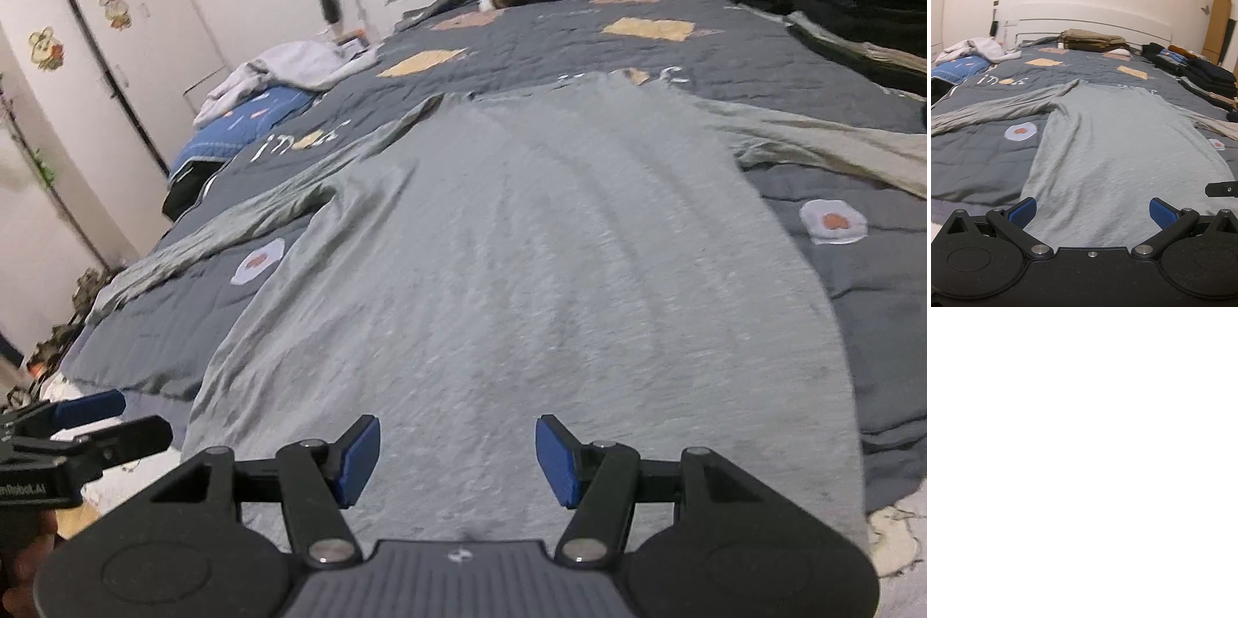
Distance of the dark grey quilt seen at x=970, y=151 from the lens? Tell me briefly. Roughly 0.29 metres.
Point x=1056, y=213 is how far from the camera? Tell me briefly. Around 0.24 metres.
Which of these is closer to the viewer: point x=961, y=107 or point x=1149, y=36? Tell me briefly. Point x=961, y=107 is closer to the camera.
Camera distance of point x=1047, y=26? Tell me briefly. 1.46 metres, roughly.
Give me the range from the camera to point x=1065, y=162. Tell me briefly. The depth is 0.30 metres.
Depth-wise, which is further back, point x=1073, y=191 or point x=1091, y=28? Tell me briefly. The more distant is point x=1091, y=28.
